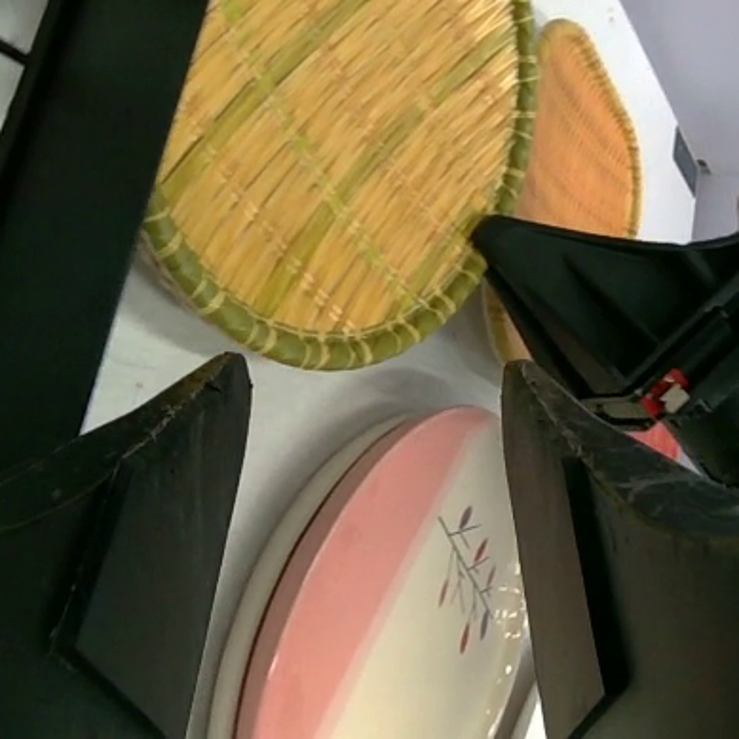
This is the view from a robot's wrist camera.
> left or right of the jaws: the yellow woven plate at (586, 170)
Right.
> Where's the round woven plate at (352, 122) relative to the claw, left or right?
Left.
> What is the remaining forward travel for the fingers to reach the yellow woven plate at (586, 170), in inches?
11.0 inches.
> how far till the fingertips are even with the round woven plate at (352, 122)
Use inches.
4.8 inches.
